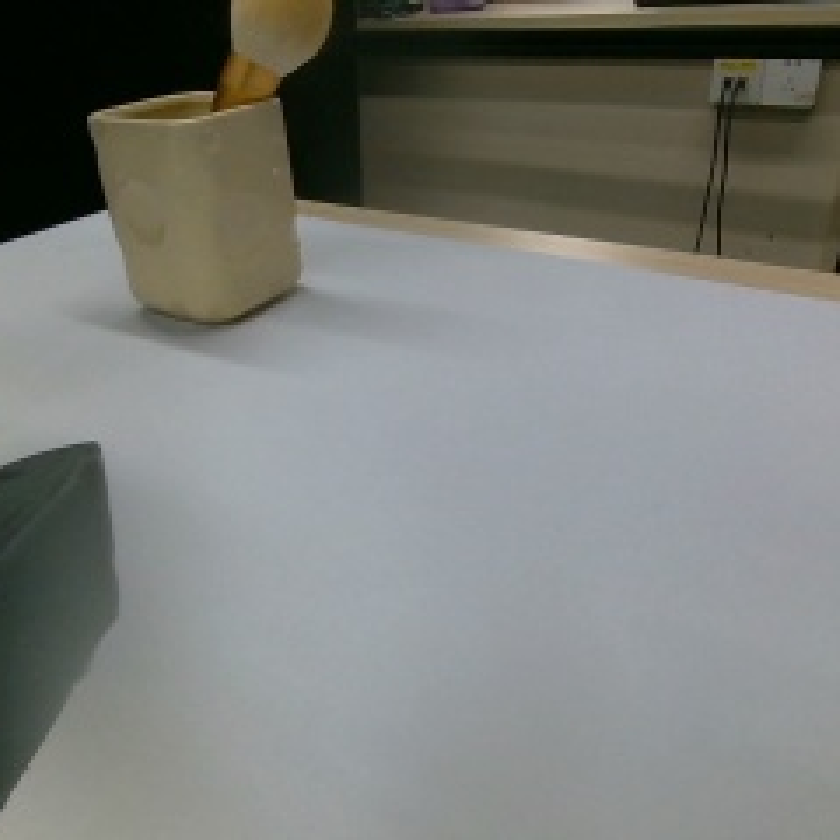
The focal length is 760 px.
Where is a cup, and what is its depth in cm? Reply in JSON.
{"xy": [197, 201], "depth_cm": 37.6}
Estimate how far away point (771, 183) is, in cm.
137.5
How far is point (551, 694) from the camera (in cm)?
19.6
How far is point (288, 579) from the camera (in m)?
0.24
